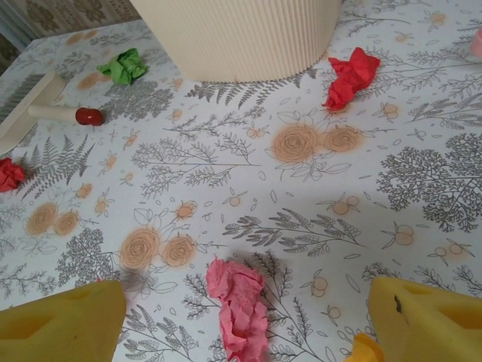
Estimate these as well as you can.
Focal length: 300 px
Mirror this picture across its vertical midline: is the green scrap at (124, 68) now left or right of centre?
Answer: Right.
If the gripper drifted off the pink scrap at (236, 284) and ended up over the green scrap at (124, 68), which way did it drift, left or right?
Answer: Left.
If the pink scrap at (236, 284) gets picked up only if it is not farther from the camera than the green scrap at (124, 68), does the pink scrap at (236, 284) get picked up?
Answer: Yes.
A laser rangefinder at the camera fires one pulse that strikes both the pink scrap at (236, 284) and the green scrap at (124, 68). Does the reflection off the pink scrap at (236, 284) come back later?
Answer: No.
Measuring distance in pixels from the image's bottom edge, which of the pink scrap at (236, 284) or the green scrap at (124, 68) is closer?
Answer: The pink scrap.
